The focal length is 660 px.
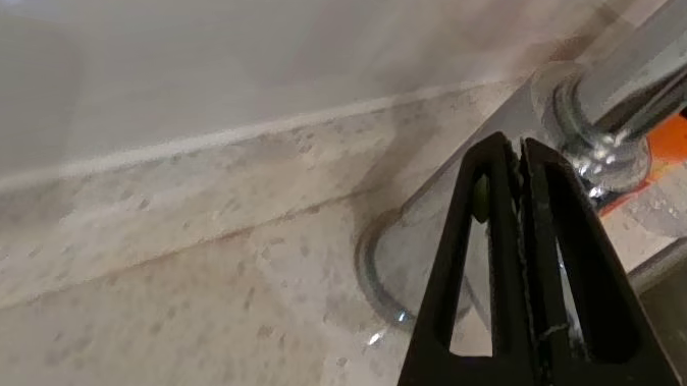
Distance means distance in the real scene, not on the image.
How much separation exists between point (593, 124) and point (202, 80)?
0.351 ft

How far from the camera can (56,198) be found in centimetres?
18.4

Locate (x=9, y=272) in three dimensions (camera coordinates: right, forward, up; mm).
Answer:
(-87, 191, -21)

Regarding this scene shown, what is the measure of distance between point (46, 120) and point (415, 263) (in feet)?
0.415

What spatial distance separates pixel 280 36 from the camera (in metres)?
0.181

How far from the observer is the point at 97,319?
217 mm

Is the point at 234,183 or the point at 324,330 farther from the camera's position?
the point at 324,330

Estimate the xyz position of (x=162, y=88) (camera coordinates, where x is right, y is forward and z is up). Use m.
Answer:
(-0.044, 0.174, 0.026)

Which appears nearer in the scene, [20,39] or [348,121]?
[20,39]

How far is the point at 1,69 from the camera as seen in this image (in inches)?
5.66

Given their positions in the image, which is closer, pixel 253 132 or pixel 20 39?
pixel 20 39

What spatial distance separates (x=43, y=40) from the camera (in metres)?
0.143

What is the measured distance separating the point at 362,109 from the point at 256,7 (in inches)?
3.17

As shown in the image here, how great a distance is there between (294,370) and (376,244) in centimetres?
5.7

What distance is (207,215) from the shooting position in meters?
0.221

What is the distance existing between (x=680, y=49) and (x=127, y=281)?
18.0cm

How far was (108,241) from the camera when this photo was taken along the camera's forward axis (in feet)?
0.667

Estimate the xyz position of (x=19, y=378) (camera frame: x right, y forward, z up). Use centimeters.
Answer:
(-9.0, 20.3, -5.3)

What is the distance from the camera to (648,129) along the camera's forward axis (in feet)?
0.556

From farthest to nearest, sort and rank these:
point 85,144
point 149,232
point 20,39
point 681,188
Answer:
1. point 681,188
2. point 149,232
3. point 85,144
4. point 20,39

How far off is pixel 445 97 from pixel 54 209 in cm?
14.8

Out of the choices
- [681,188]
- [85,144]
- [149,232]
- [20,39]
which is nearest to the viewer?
[20,39]

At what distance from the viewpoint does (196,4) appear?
0.155 meters
